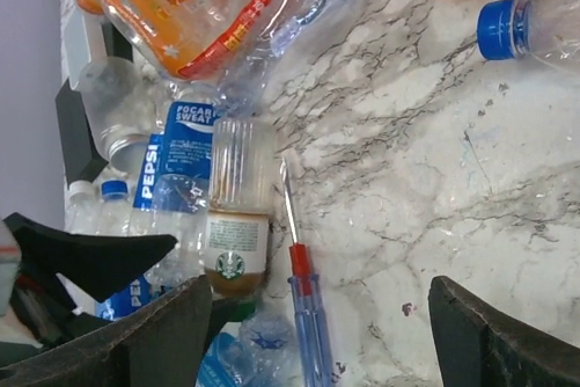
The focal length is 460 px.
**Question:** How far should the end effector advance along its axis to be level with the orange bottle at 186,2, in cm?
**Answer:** Approx. 30.1 centimetres.

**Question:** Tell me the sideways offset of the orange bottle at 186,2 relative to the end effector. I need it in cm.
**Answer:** 11.6 centimetres to the left, approximately.

